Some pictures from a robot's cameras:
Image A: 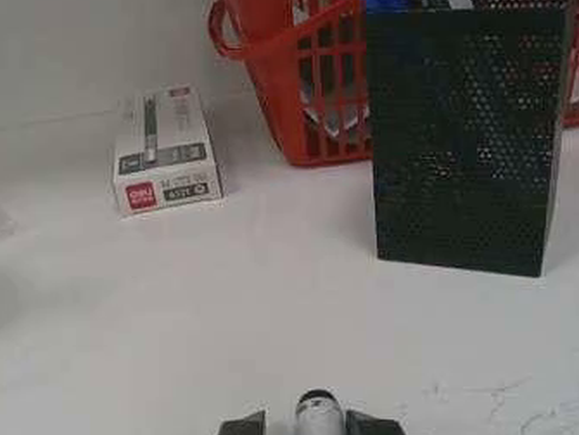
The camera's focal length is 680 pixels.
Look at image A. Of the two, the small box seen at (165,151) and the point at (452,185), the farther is the small box seen at (165,151).
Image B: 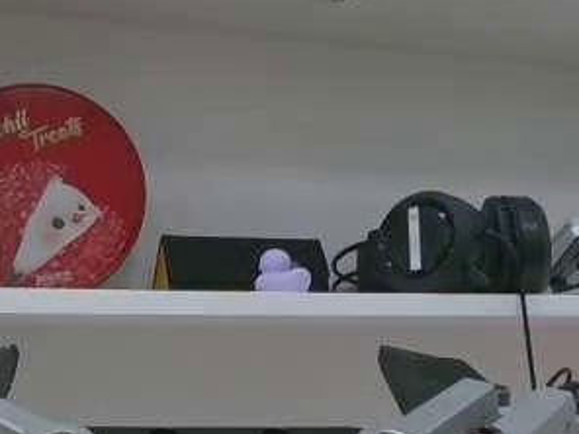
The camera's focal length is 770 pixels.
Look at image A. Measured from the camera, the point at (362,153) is 0.396 m away.
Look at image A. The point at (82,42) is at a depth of 0.510 m.
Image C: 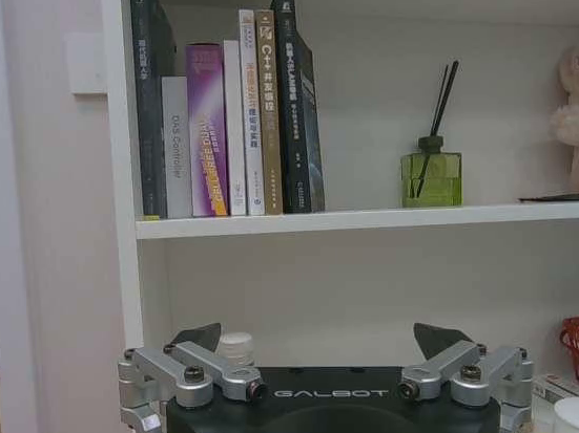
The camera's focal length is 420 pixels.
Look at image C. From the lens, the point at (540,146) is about 0.766 m away.
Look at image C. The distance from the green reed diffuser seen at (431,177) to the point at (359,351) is 0.328 m.
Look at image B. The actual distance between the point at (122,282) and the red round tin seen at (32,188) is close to 0.146 m.
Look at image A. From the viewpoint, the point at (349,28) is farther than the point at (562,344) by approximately 0.099 m.
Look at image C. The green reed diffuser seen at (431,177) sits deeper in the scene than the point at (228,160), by 0.189 m.
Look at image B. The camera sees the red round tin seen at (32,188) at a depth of 0.696 m.
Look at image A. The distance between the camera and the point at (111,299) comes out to 0.307 m.
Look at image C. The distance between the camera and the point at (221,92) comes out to 0.494 m.
